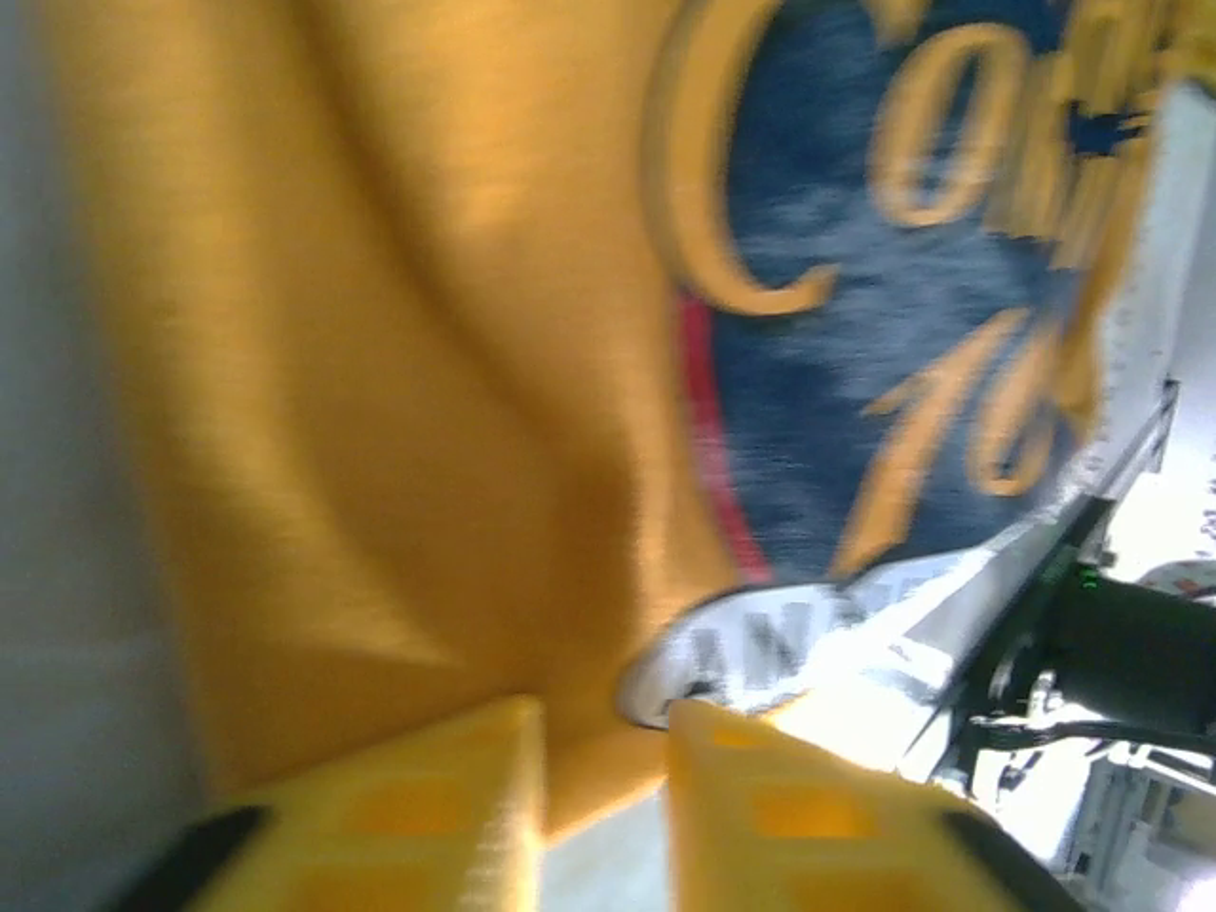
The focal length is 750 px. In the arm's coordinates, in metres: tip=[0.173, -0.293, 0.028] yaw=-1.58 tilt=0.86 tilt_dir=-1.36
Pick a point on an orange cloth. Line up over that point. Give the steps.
Orange cloth: pixel (380, 380)
Where the gripper would land: (586, 726)
Gap right in the image ≈ -0.021 m
Gap up in the image ≈ 0.046 m
Image right, in the arm's axes = (cos(yaw), sin(yaw)) = (cos(-1.58), sin(-1.58)) = (-0.009, -1.000)
Image up, in the arm's axes = (-sin(yaw), cos(yaw)) = (1.000, -0.009)
Move = gap right · image right + gap up · image up = -0.021 · (-0.009, -1.000) + 0.046 · (1.000, -0.009) = (0.046, 0.021) m
Goal = tip + move = (0.173, -0.293) + (0.046, 0.021) = (0.219, -0.272) m
Length of the move = √(0.046² + 0.021²) = 0.051 m
Lined up to begin with (within 0.02 m)? 0.051 ≥ 0.02, so no
